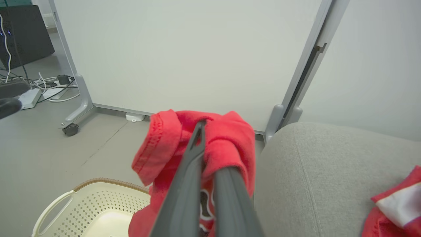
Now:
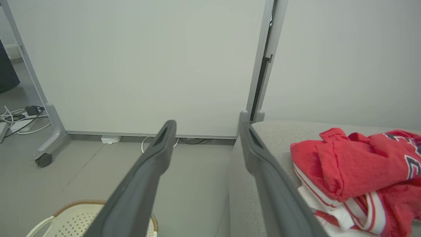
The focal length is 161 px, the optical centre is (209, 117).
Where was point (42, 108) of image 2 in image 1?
[73, 79]
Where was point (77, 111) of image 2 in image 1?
[105, 85]
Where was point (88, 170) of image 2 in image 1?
[111, 145]
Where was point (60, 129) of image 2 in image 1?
[87, 101]
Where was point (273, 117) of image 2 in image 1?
[312, 115]
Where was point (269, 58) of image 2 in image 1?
[321, 48]
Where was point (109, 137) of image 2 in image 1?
[133, 114]
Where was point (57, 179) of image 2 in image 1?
[81, 150]
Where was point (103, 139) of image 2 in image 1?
[127, 115]
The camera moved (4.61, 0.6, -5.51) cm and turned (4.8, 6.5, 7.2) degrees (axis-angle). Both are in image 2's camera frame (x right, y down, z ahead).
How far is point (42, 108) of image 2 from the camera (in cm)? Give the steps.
Same point in image 1: (73, 79)
Lens distortion: too large to triangulate
Estimated depth ≈ 109.6 cm
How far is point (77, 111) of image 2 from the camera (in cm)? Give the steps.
Same point in image 1: (105, 85)
Lens distortion: small
Corrected for the turn = (105, 85) rotated by (-4.8, -6.5, -7.2) degrees = (76, 112)
Shift in x = 76 - 77 = -1 px, too small to triangulate
Estimated depth ≈ 77.1 cm
